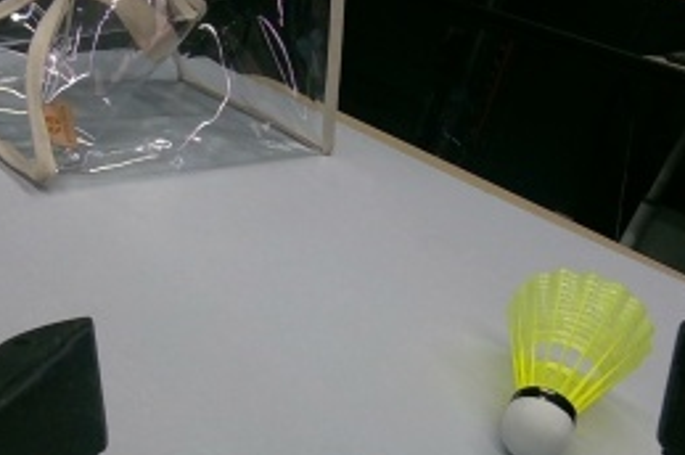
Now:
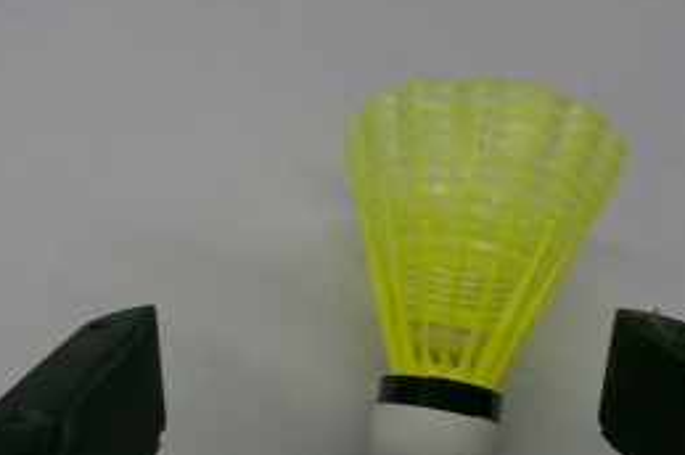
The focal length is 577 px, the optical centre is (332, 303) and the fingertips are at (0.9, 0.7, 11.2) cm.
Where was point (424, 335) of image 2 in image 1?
[543, 373]
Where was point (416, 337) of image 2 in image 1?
[538, 373]
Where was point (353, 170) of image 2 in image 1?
[516, 304]
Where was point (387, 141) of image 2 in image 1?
[540, 292]
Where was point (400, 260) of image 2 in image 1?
[537, 339]
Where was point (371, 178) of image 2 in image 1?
[528, 307]
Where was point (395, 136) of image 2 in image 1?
[545, 290]
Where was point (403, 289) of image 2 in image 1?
[536, 352]
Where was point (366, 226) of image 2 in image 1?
[519, 328]
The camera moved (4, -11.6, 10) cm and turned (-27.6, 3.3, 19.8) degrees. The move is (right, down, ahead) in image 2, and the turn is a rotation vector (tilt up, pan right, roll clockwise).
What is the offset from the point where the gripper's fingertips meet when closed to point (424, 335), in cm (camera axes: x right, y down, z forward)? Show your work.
In image 1: (543, 373)
Lens distortion: small
Without the rotation = (543, 373) rotated by (27.6, -3.3, -19.8) degrees = (485, 14)
Disparity in y = 14 - 335 = -321 px
Pixels from centre = 14 - 303 = -289 px
Depth = (focal length × move down - pixels from centre × move ahead) / disparity = (577 × (-11.6) - (-289) × 10) / (-321) = (-6693.2 - (-2890)) / (-321) = -3803.2 / (-321) = 11.8 cm
Right of the camera = (x - centre x) × depth / focal length = (424 - 332) × 11.8 / 577 = 1.9 cm
Down from the camera = (y - centre y) × depth / focal length = (335 - 303) × 11.8 / 577 = 0.7 cm
From the fingertips = (right, down, depth) - fingertips = (1.9, 0.7, 11.8) - (0.9, 0.7, 11.2) = (1.0, 0.0, 0.6) cm
Would the fingertips close on that exact spot? maybe
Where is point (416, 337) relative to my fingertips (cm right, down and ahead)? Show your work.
In image 1: (538, 373)
Lens distortion: small
Without the rotation = (538, 373) rotated by (27.6, -3.3, -19.8) degrees = (480, 16)
Disparity in y = 16 - 337 = -321 px
Pixels from centre = 16 - 303 = -287 px
Depth = (focal length × move down - pixels from centre × move ahead) / disparity = (577 × (-11.6) - (-287) × 10) / (-321) = (-6693.2 - (-2870)) / (-321) = -3823.2 / (-321) = 11.9 cm
Right of the camera = (x - centre x) × depth / focal length = (416 - 332) × 11.9 / 577 = 1.7 cm
Down from the camera = (y - centre y) × depth / focal length = (337 - 303) × 11.9 / 577 = 0.7 cm
From the fingertips = (right, down, depth) - fingertips = (1.7, 0.7, 11.9) - (0.9, 0.7, 11.2) = (0.8, 0.0, 0.7) cm
Would the fingertips close on that exact spot? maybe
